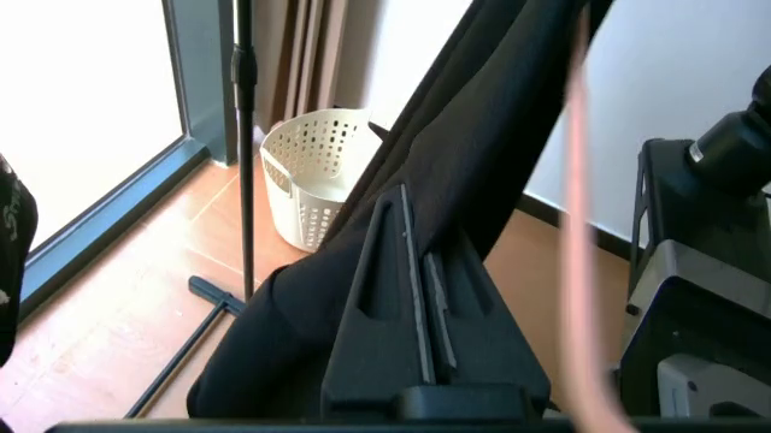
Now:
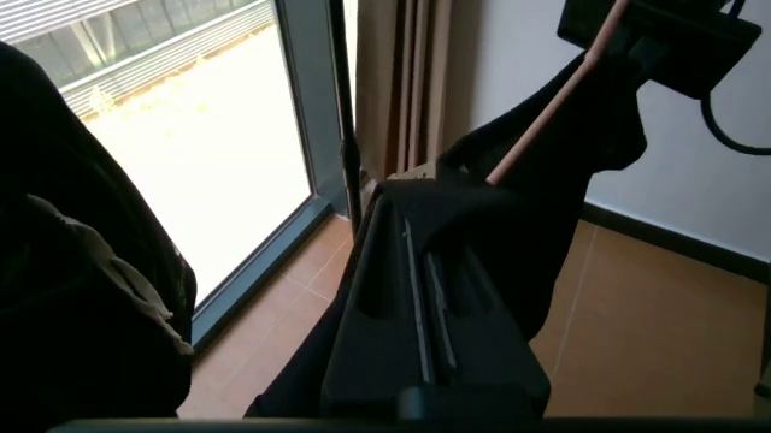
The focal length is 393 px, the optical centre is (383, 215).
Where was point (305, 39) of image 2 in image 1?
out of view
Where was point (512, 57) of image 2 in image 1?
[415, 7]
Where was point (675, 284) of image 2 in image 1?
[531, 243]
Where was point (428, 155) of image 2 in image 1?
[321, 102]
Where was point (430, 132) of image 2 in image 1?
[325, 76]
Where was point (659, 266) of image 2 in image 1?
[520, 227]
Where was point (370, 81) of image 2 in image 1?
[262, 3]
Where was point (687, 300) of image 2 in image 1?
[539, 256]
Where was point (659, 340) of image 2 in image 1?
[517, 291]
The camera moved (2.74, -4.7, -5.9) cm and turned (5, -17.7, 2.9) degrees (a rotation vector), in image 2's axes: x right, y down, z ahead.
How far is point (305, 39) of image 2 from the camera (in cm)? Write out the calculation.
Same point in image 1: out of view, so can't triangulate
Depth by eye ≈ 91.4 cm
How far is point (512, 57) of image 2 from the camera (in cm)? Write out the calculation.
Same point in image 1: (415, 7)
Lens distortion: small
Without the rotation = (415, 7) rotated by (-5, 17.7, -2.9) degrees = (530, 32)
Disparity in y = 32 − 57 = -25 px
Pixels from centre = 32 − 215 = -183 px
Depth = (focal length × move down − pixels from centre × move ahead) ÷ disparity = (393 × (-4.7) − (-183) × (-5.9)) ÷ (-25) = (-1847.1 − 1079.7) ÷ (-25) = -2926.8 ÷ (-25) = 117.1 cm
